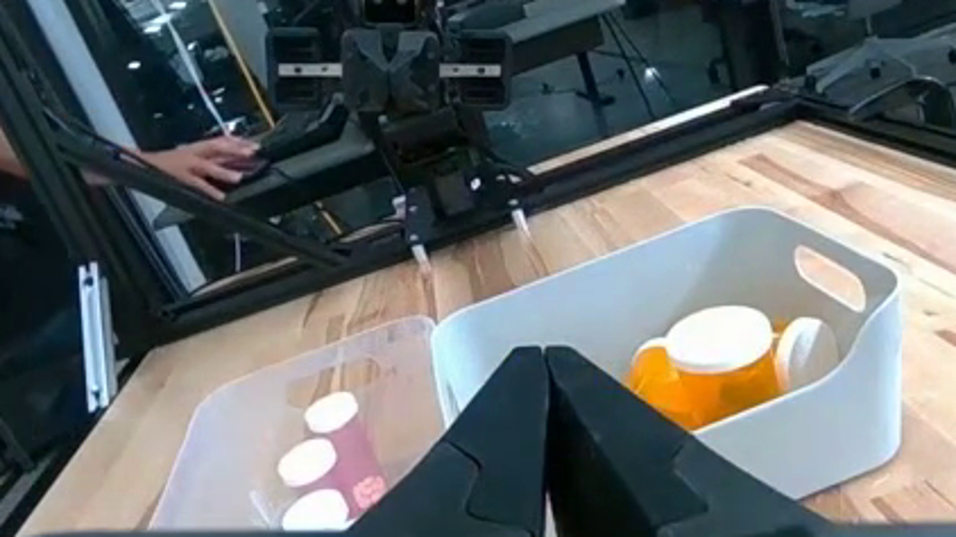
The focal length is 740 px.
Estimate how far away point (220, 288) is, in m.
0.819
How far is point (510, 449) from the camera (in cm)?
7.2
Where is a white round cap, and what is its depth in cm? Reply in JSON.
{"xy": [309, 461], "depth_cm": 34.6}
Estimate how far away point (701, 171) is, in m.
0.721
